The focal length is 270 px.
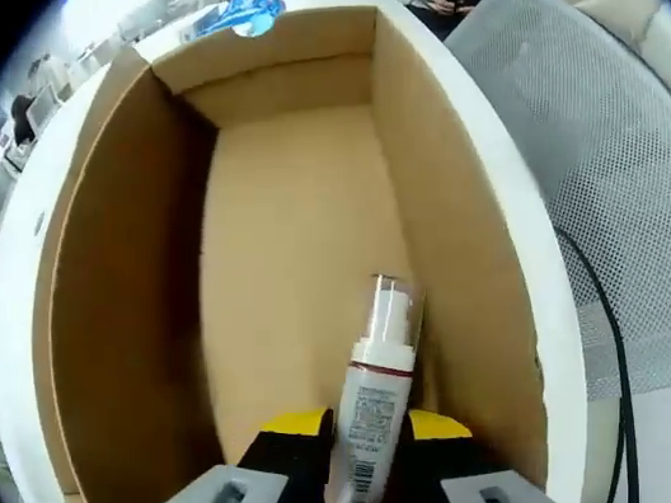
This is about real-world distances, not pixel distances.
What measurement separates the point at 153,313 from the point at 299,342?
0.278ft

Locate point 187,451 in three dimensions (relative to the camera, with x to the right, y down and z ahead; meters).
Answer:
(-0.087, 0.104, 0.100)

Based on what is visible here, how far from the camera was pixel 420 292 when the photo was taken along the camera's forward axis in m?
0.133

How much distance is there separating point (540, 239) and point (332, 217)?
144 mm

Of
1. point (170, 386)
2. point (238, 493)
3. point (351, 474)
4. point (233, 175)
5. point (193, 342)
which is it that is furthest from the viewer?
point (233, 175)

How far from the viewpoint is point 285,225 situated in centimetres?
15.6

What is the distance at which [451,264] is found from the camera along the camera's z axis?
0.296ft

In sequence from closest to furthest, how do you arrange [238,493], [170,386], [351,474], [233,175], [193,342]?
1. [238,493]
2. [351,474]
3. [170,386]
4. [193,342]
5. [233,175]

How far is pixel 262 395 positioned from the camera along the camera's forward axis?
0.402ft

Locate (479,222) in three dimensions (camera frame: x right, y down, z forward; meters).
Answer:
(0.040, -0.009, 0.067)

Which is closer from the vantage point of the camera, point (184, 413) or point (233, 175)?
point (184, 413)

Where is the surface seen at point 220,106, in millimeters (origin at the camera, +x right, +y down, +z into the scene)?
(-90, -112, 169)

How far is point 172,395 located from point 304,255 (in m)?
0.110

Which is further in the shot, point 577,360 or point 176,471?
point 577,360

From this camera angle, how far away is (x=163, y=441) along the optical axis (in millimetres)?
89

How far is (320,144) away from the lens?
17.8cm

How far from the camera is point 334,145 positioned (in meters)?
0.177

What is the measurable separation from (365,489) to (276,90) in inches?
9.41

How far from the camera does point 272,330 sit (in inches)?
5.30

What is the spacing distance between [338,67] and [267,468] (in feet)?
0.710

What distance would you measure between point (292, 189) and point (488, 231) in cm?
12.6

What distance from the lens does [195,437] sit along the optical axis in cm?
11.0

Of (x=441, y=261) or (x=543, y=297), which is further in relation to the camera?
(x=543, y=297)
